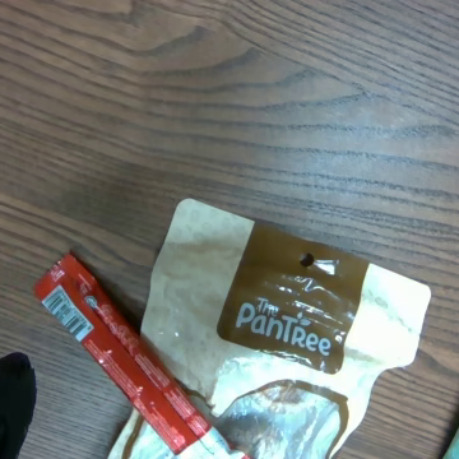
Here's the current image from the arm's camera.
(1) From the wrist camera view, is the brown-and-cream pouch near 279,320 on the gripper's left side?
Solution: no
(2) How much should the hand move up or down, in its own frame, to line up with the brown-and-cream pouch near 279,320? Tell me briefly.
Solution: It's 0.067 meters down.
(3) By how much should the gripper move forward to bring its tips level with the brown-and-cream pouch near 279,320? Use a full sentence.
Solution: The brown-and-cream pouch near 279,320 lies ahead of the gripper tips, along the gripper axis, by 0.106 meters.
